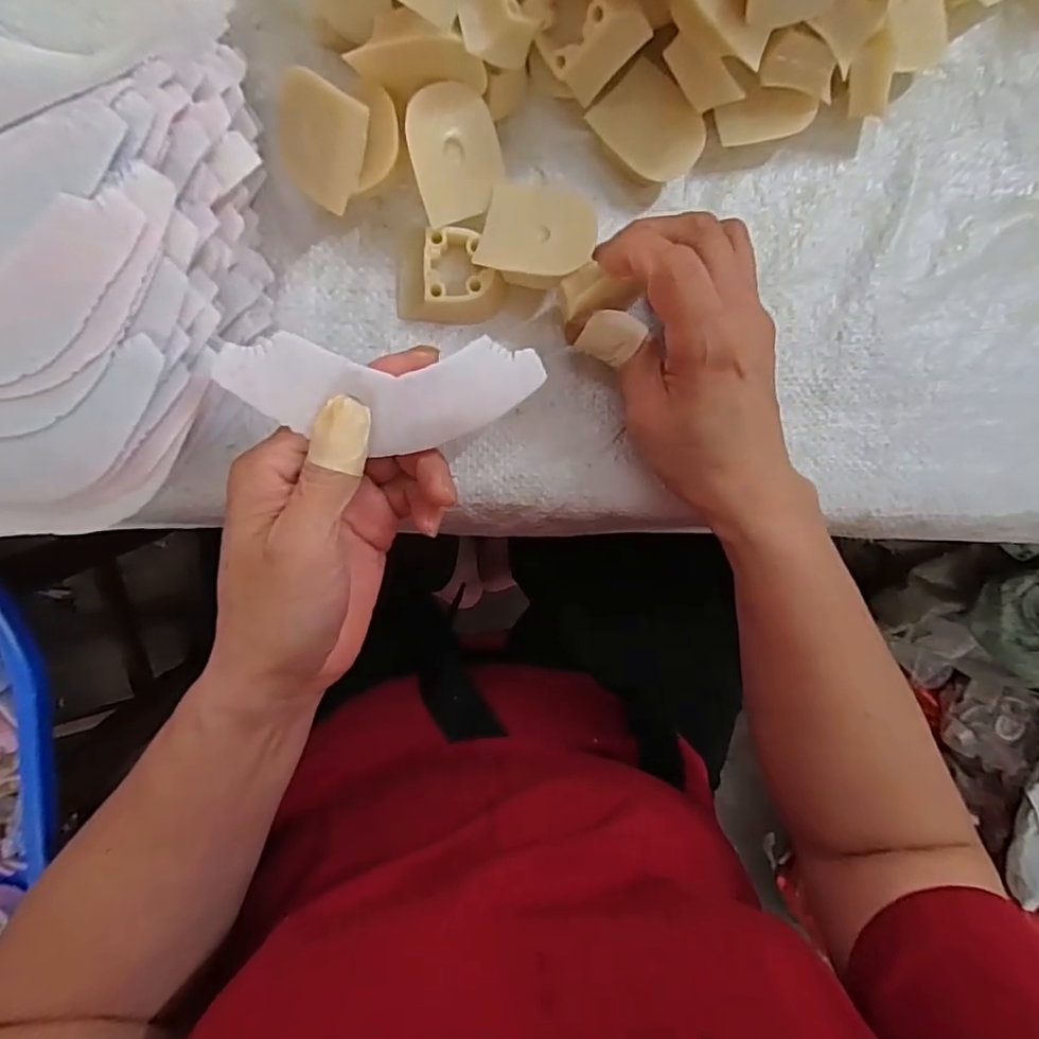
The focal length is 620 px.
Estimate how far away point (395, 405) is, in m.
0.215
